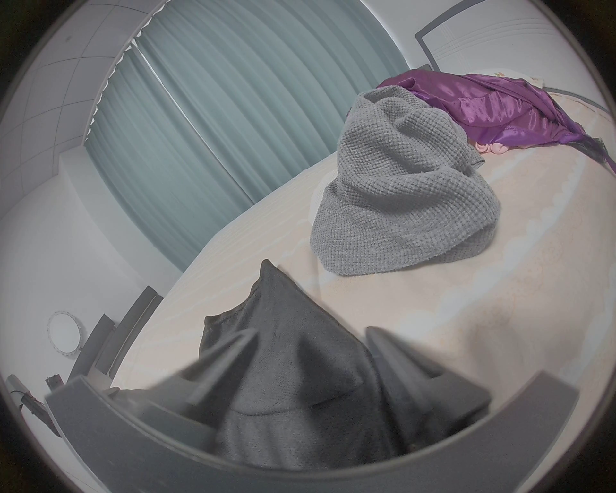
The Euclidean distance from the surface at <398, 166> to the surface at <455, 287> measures 91 mm.
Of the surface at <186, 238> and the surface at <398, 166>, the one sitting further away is the surface at <186, 238>.
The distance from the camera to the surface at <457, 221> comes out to 74 mm.
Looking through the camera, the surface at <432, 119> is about 78 mm away.
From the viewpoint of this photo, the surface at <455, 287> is 78 mm away.
